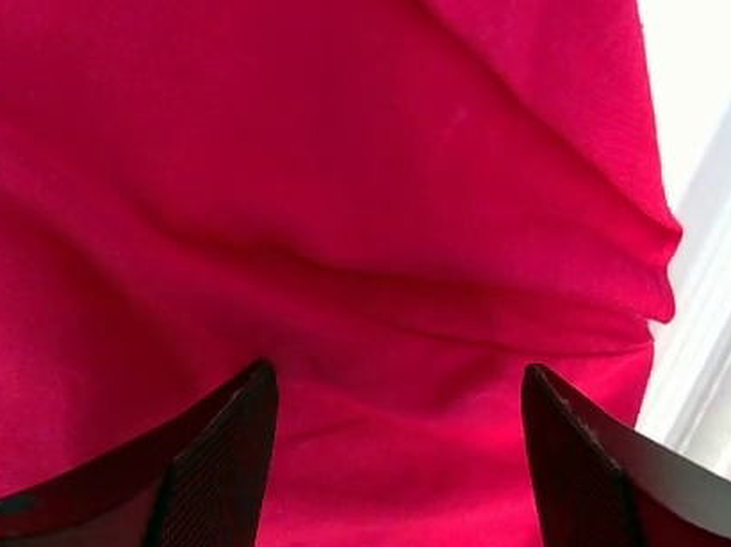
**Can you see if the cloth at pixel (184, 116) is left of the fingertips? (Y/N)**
Y.

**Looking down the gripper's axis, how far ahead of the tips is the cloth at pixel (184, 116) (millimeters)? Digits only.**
23

